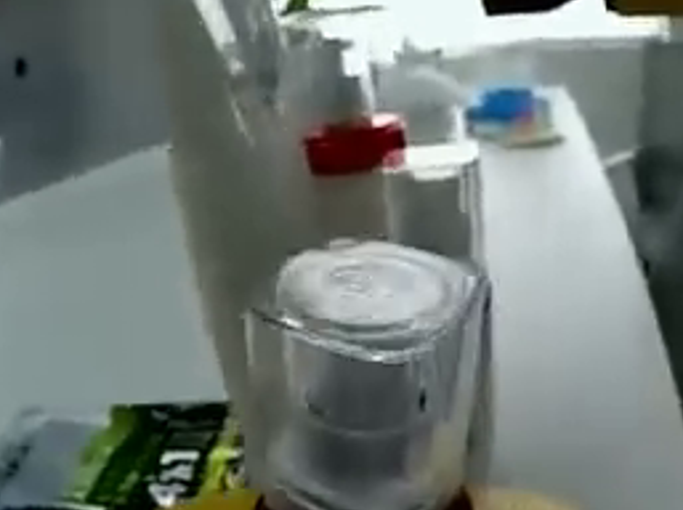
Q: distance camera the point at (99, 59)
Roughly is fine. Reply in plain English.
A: The distance from the camera to the point at (99, 59) is 2574 mm.
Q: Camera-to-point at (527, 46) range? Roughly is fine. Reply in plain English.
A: The distance between the lens and the point at (527, 46) is 2094 mm.
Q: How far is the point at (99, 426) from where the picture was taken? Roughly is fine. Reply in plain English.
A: Looking through the camera, the point at (99, 426) is about 254 mm away.
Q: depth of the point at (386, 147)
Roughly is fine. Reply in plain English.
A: From the lens, the point at (386, 147) is about 165 mm away.
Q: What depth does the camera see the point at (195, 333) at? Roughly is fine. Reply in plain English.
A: The depth at the point at (195, 333) is 351 mm.
